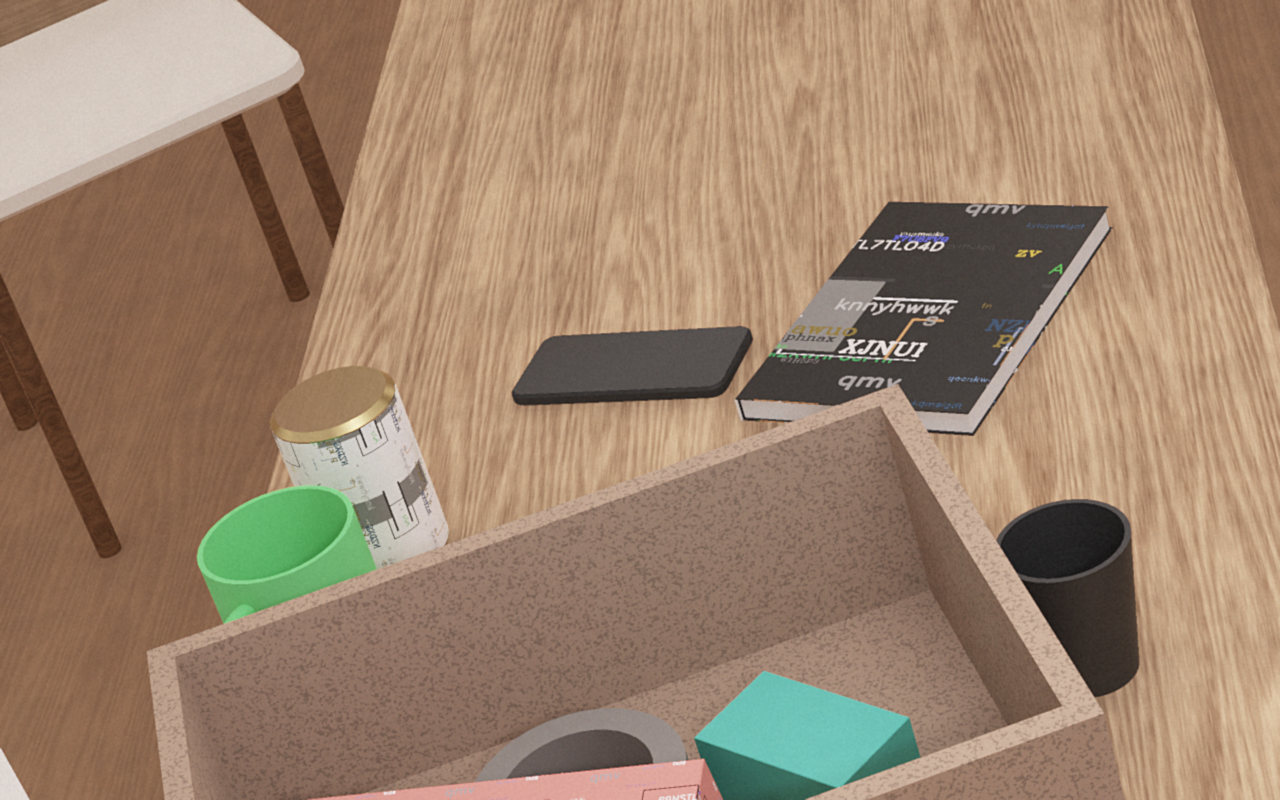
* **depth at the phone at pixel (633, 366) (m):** 1.79
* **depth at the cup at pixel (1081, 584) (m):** 1.37
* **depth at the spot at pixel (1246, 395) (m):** 1.60
